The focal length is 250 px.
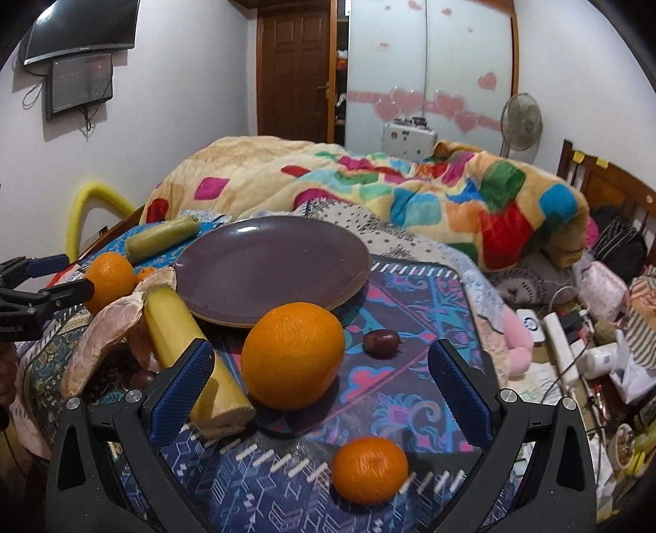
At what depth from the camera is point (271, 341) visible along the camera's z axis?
11.6 centimetres

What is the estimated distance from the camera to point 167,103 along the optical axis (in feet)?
3.995

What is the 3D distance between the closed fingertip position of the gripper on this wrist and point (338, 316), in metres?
0.077

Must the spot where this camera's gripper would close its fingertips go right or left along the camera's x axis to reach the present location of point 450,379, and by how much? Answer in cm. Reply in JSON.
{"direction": "right", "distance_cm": 5.0}

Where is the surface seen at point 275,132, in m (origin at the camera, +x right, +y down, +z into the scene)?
(-0.498, -1.549, 2.481)

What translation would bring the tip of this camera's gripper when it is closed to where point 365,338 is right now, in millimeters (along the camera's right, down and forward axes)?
(31, 12, 50)

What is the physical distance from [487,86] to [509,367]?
217.1 cm

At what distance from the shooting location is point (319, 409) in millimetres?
138

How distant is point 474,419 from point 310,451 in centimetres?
9.1

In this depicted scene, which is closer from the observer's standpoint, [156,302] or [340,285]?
[156,302]

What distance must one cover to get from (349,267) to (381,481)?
185mm

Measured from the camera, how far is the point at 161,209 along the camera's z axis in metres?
0.632

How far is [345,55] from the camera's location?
147.3 centimetres

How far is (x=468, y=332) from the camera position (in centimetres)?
18.3

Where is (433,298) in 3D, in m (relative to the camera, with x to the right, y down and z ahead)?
(0.105, 0.025, 0.219)

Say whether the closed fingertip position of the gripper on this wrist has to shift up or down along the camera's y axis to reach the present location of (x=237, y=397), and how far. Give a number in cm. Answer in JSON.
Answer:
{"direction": "down", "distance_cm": 2.7}

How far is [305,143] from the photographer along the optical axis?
951 mm

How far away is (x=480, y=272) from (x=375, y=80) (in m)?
1.857

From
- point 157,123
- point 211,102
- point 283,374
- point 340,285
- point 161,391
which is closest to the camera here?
point 161,391

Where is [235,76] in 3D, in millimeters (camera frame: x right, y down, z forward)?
(-859, -1986, 1895)

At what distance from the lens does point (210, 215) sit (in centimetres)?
50.1

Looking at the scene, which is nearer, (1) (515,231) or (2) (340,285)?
(2) (340,285)

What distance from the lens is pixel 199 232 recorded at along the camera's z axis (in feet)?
1.064

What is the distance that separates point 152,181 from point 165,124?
16.38 inches

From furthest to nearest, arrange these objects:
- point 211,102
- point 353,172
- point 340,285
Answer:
point 211,102 > point 353,172 > point 340,285

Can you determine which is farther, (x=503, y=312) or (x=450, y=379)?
(x=503, y=312)

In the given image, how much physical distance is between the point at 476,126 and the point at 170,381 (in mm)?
2299
